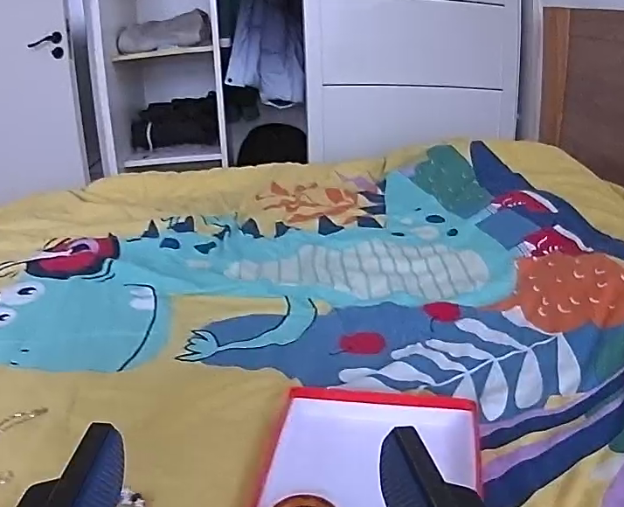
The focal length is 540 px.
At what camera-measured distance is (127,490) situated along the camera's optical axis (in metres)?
0.48

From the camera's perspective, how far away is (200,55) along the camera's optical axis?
6.746ft

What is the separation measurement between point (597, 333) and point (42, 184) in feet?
7.37

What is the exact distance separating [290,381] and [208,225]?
1.775ft

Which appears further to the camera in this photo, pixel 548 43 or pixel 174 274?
pixel 548 43

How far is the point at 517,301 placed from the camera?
0.79 metres

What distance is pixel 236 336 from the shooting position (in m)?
0.74

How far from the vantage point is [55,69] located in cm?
194.3

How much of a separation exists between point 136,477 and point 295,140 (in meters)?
1.84

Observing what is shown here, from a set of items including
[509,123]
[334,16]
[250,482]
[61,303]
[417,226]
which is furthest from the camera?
[509,123]

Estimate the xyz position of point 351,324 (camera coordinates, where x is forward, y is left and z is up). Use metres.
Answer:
(0.762, -0.057, -0.100)

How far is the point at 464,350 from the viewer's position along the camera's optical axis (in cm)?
69.5

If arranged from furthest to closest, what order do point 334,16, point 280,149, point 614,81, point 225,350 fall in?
1. point 280,149
2. point 334,16
3. point 614,81
4. point 225,350

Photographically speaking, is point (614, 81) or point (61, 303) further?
point (614, 81)

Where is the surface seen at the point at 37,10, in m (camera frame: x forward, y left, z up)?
(1.848, 1.091, 1.028)

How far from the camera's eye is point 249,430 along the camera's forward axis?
567mm

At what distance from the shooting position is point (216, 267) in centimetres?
93.0

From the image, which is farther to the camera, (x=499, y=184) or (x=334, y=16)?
(x=334, y=16)

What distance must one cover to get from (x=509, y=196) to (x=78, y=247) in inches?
34.82

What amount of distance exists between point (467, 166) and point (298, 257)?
0.51 m

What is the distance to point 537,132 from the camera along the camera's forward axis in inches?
65.90

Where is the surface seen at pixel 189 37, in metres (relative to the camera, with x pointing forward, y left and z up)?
(1.706, 0.401, 0.746)

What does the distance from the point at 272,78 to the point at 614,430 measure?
147.5 centimetres
